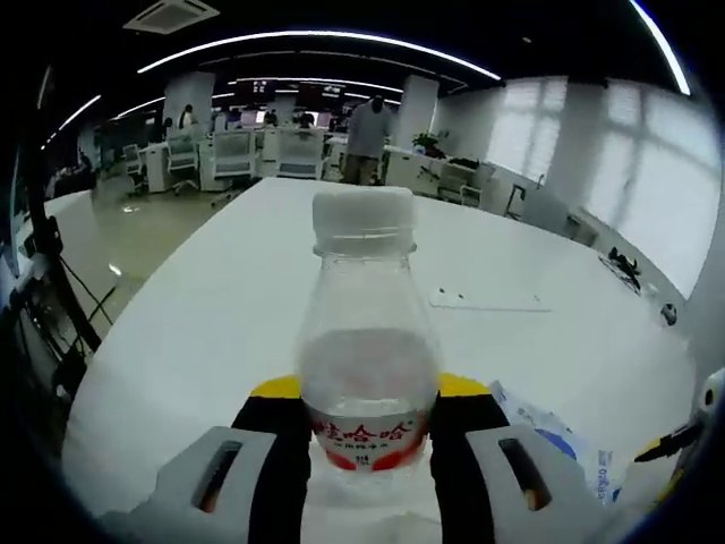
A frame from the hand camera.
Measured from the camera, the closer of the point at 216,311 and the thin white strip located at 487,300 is the point at 216,311.
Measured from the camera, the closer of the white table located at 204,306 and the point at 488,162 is the white table located at 204,306.
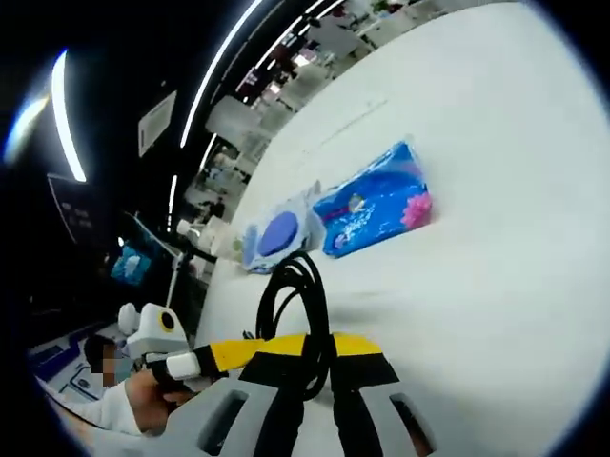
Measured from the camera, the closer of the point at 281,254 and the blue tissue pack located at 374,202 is the blue tissue pack located at 374,202.
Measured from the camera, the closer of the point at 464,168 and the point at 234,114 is the point at 464,168.
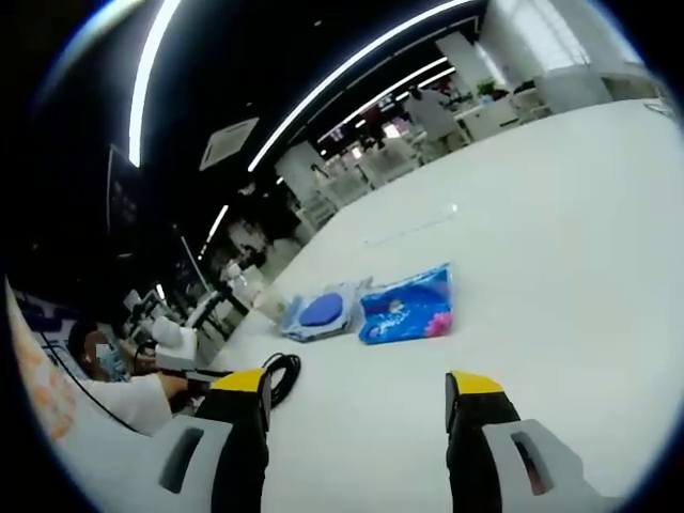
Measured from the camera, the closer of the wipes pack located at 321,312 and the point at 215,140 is the wipes pack located at 321,312.
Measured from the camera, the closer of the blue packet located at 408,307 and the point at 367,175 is the blue packet located at 408,307.
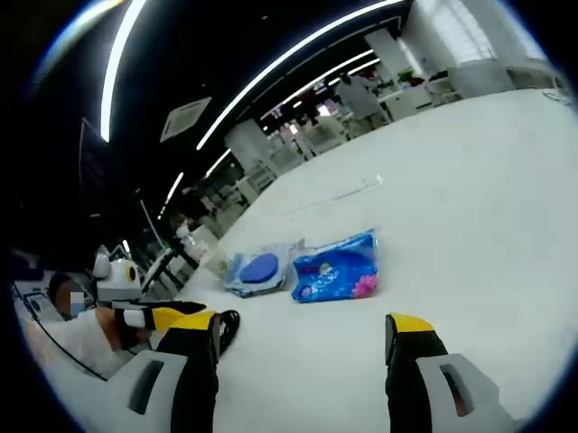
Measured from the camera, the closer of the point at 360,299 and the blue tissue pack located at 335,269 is the point at 360,299.
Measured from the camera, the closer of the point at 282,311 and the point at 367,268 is the point at 367,268.
